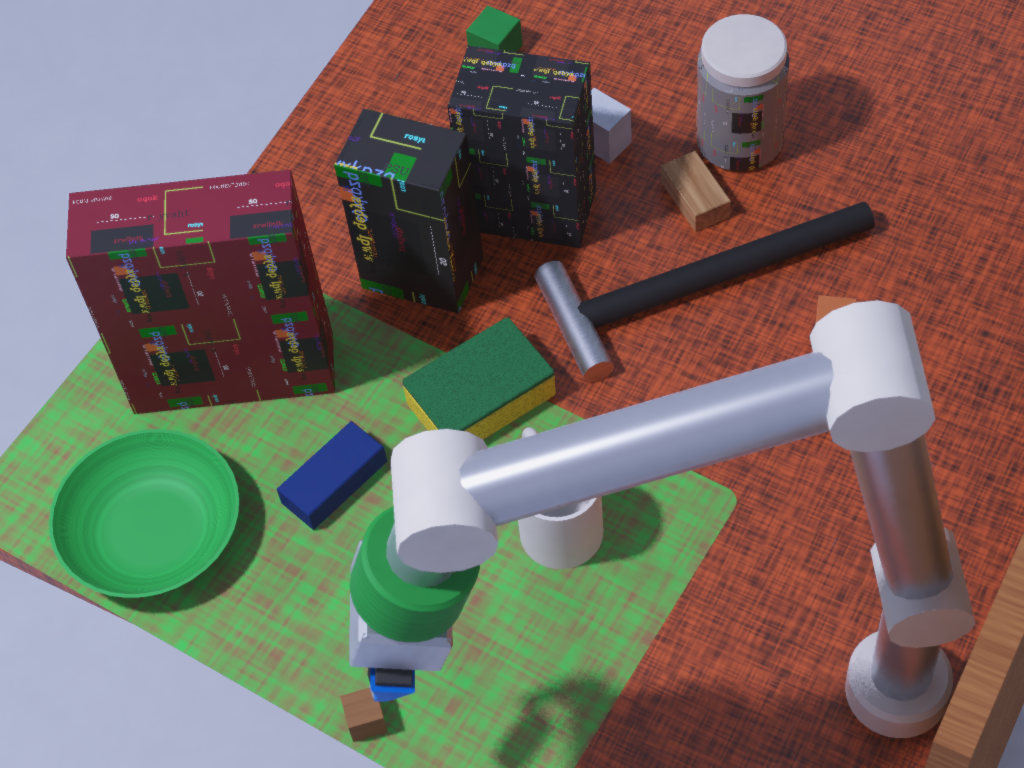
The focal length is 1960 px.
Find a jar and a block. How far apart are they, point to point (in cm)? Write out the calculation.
Jar: at (742, 92), depth ~ 162.6 cm
Block: at (695, 191), depth ~ 167.9 cm
Offset in the image plane ~ 8.4 cm
Depth offset = 167.9 - 162.6 = 5.3 cm
Distance = sqrt(offset in the image plane**2 + depth offset**2) = sqrt(8.4**2 + 5.3**2) = 9.9 cm
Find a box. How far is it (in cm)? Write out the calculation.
Location: (203, 290)
Opposite edges: (86, 305), (318, 280)
Apparent size = sqrt((318 - 86)**2 + (305 - 280)**2) = 233 px
Physical size ~ 17.8 cm
Depth = focal length * physical size / apparent size = 1960 * 17.8 / 233 = 149.7 cm
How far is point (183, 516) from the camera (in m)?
1.56
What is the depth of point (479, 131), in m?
1.58
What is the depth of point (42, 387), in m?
2.67
